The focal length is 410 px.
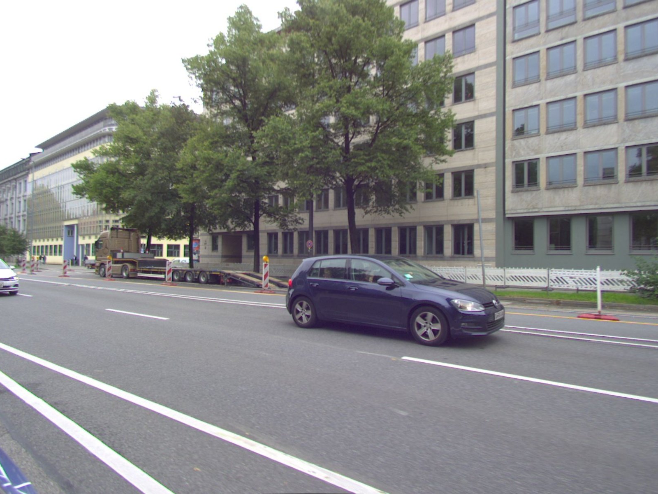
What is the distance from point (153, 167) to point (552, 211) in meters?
25.9

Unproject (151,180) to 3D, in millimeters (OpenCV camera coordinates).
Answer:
(-12745, -4599, 28924)

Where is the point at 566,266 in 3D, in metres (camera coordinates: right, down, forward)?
(12.93, 1.05, 22.86)

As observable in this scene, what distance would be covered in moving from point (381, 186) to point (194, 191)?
1204 centimetres

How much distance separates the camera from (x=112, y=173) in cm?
3353

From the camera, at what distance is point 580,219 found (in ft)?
73.9

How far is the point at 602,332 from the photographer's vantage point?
7.93 meters

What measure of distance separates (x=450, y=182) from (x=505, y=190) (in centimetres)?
334

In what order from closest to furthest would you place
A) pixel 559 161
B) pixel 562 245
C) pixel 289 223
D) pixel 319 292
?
pixel 319 292
pixel 559 161
pixel 562 245
pixel 289 223

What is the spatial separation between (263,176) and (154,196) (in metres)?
9.95

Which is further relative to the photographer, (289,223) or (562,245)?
(289,223)

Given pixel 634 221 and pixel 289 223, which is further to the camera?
pixel 289 223

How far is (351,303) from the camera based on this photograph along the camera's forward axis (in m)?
7.38

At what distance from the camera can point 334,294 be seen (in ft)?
25.1

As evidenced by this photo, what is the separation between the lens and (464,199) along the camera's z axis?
26244 millimetres

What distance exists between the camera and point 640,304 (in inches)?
597

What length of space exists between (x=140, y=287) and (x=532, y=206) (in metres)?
21.2

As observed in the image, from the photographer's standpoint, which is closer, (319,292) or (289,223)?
(319,292)

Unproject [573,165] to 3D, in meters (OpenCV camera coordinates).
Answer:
(13.22, -4.30, 22.69)

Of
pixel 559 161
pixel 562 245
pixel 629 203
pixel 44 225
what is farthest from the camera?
pixel 44 225

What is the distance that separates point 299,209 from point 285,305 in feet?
90.3

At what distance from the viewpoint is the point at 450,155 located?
24.6 metres

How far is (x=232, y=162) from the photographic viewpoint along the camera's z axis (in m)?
23.3
